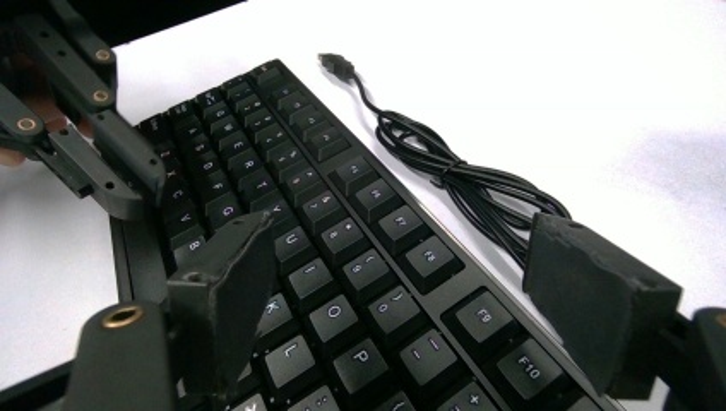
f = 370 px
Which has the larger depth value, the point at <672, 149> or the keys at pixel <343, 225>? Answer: point at <672, 149>
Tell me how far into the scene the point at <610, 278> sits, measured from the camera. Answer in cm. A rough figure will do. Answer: 7
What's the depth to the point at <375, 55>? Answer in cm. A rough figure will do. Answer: 28
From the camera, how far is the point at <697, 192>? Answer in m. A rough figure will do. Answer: 0.16
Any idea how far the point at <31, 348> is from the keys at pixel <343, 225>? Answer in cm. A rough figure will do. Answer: 15
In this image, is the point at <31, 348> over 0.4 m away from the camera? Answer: No
